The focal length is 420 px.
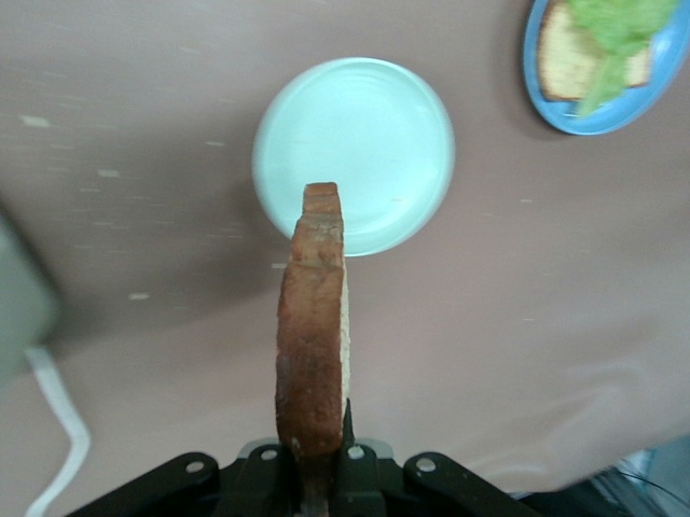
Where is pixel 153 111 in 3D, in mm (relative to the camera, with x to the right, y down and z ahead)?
(-175, -136, 373)

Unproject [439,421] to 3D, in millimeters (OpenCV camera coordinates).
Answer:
(145, 255, 668)

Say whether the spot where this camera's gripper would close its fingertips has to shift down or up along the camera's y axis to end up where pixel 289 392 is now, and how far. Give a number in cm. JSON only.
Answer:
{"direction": "up", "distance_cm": 2.7}

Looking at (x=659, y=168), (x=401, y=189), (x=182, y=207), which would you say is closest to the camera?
(x=182, y=207)

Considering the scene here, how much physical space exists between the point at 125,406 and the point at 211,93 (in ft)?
1.248

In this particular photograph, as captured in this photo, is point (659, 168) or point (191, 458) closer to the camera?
point (191, 458)

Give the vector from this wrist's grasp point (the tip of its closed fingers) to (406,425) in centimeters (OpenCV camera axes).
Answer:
(10.2, 19.3, 48.7)

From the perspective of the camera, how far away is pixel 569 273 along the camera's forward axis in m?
0.595

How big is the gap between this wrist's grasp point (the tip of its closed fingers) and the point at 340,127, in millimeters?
320

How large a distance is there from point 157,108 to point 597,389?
804mm

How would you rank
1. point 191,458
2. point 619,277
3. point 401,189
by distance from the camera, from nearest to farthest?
point 191,458
point 401,189
point 619,277

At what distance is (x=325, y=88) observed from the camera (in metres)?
0.392

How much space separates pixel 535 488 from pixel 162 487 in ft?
3.095

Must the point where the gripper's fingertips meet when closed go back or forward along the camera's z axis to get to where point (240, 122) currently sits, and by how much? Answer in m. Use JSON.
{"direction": "forward", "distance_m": 0.232}

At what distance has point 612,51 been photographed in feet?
1.440

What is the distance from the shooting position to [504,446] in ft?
2.441

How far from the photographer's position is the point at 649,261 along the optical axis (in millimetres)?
626

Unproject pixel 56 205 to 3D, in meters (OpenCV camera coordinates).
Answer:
(-0.272, -0.054, 0.386)

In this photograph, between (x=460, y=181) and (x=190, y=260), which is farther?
(x=460, y=181)

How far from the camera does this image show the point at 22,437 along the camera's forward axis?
484mm

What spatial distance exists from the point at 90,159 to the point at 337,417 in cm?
37.7

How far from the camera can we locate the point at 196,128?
389 millimetres

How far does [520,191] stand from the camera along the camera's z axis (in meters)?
0.512

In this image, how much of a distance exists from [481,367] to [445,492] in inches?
22.69

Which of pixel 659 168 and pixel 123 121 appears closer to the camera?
pixel 123 121

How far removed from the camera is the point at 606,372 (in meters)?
0.723

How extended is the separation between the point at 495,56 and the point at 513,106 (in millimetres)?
59
